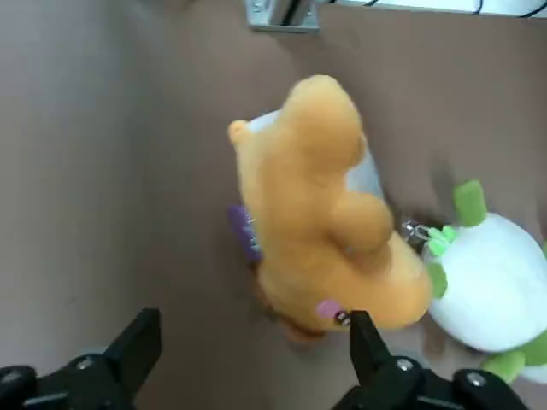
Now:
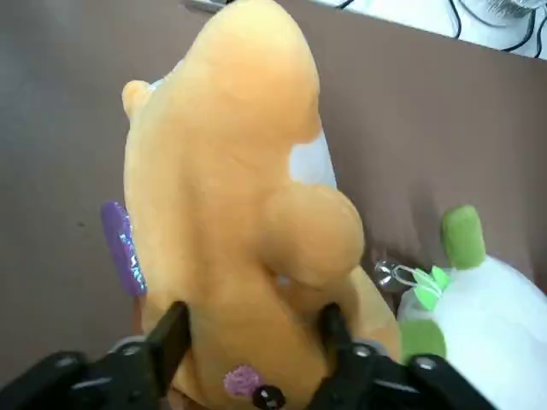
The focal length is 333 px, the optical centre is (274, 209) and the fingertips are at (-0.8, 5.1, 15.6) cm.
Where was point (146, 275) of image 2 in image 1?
[263, 250]
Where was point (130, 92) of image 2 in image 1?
[235, 130]
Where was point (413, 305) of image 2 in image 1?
[429, 253]
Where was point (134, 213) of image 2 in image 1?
[252, 214]
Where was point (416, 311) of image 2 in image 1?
[431, 257]
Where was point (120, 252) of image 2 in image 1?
[243, 236]
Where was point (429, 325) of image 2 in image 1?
[437, 266]
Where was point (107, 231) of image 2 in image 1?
[232, 223]
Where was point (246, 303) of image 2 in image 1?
[324, 264]
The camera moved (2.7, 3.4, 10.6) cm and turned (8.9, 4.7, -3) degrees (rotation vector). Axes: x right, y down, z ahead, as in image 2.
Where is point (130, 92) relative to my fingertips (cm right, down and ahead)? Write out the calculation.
In image 1: (235, 130)
Lens distortion: small
Without the rotation = (235, 130) rotated by (-8.9, -4.7, 3) degrees = (211, 180)
Parallax in y = 180 − 92 = 88 px
Pixels from centre = 180 − 209 = -29 px
Depth = (focal length × move down − pixels from centre × move ahead) ÷ parallax = (333 × 3.4 − (-29) × 10.6) ÷ 88 = (1132.2 − (-307.4)) ÷ 88 = 1439.6 ÷ 88 = 16.4 cm
Right of the camera = (x − centre x) × depth ÷ focal length = (130 − 274) × 16.4 ÷ 333 = -7.1 cm
Down from the camera = (y − centre y) × depth ÷ focal length = (92 − 209) × 16.4 ÷ 333 = -5.8 cm
Offset = (right, down, depth) − fingertips = (-7.1, -5.8, 16.4) − (-0.8, 5.1, 15.6) = (-6.3, -10.9, 0.8) cm
Between the fingers? no
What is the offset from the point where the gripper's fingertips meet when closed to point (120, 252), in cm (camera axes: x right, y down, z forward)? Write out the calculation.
In image 1: (243, 236)
Lens distortion: small
Without the rotation = (243, 236) rotated by (-8.9, -4.7, 3) degrees = (211, 287)
Parallax in x = 211 − 120 = 91 px
Pixels from centre = 211 − 274 = -63 px
Depth = (focal length × move right − pixels from centre × move ahead) ÷ parallax = (333 × 2.7 − (-63) × 10.6) ÷ 91 = (899.1 − (-667.8)) ÷ 91 = 1566.9 ÷ 91 = 17.2 cm
Right of the camera = (x − centre x) × depth ÷ focal length = (120 − 274) × 17.2 ÷ 333 = -8.0 cm
Down from the camera = (y − centre y) × depth ÷ focal length = (252 − 209) × 17.2 ÷ 333 = 2.2 cm
Offset = (right, down, depth) − fingertips = (-8.0, 2.2, 17.2) − (-0.8, 5.1, 15.6) = (-7.2, -2.9, 1.6) cm
Between the fingers? no
